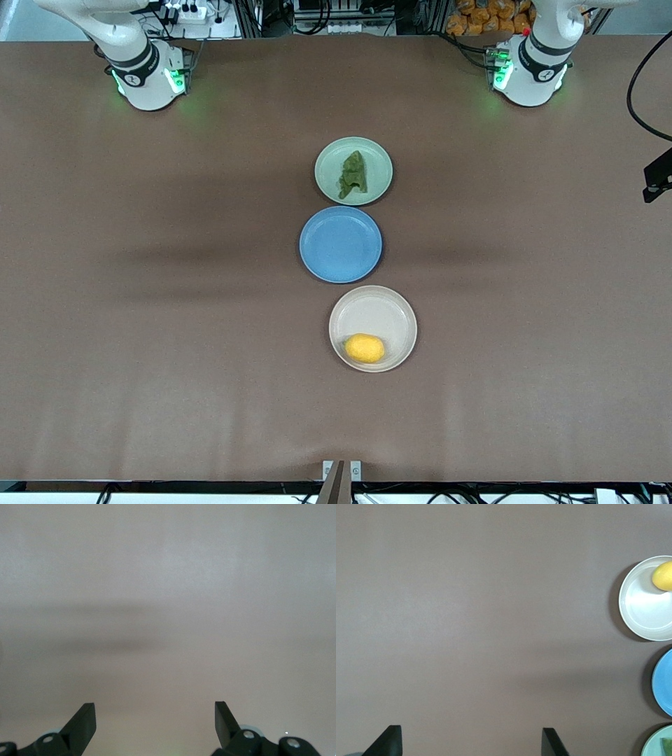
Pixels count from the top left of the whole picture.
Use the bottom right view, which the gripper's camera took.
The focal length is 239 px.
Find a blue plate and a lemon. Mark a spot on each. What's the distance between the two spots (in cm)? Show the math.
Blue plate: pixel (669, 683), depth: about 57.9 cm
Lemon: pixel (667, 575), depth: about 51.7 cm
Gap in the image plane: about 25.0 cm
Depth gap = 57.9 - 51.7 = 6.2 cm
Straight-line distance = sqrt(gap in the image plane^2 + depth gap^2) = sqrt(25.0^2 + 6.2^2) = 25.8 cm
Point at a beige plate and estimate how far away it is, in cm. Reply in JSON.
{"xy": [648, 609], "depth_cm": 57.1}
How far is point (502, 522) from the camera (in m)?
0.569
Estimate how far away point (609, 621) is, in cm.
58.2
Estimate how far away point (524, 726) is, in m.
0.608
